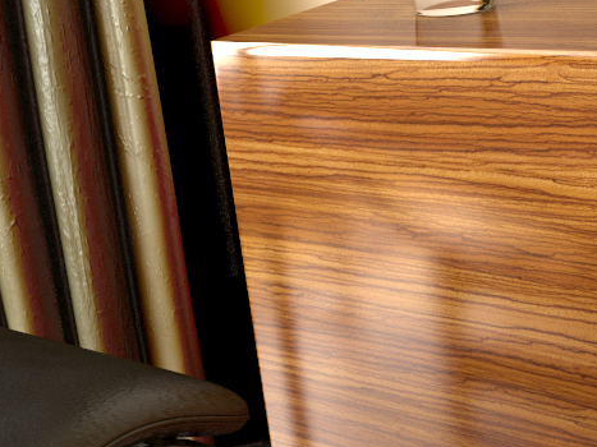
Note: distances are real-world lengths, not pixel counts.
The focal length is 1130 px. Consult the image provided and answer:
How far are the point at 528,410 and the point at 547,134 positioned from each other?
10.5 inches

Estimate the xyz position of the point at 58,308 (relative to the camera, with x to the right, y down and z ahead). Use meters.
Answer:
(-0.33, 0.11, 1.64)

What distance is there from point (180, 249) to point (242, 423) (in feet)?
2.90

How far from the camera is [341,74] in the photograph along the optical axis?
104cm

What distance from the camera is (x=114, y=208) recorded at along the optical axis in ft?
5.45

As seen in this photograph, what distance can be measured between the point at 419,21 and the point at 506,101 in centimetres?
19

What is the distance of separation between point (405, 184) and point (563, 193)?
0.16m

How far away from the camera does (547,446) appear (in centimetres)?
104

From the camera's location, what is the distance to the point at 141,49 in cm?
152

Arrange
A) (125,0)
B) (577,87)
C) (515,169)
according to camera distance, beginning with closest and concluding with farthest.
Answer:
(577,87)
(515,169)
(125,0)

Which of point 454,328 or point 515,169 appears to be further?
point 454,328

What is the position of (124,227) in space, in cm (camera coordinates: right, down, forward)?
(-25, 0, 167)

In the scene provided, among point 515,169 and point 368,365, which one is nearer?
point 515,169

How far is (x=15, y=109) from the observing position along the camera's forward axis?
155 cm

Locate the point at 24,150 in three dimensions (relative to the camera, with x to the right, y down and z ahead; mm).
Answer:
(-368, -102, 1572)

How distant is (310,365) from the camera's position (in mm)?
1201

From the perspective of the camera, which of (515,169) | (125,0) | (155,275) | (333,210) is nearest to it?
(515,169)

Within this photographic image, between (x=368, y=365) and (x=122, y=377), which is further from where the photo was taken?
(x=368, y=365)

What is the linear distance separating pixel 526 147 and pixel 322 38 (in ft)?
0.78

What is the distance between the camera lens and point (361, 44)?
3.34 feet

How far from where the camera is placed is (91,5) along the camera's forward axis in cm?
158

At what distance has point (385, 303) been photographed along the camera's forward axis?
110 cm

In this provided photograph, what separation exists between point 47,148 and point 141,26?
209mm
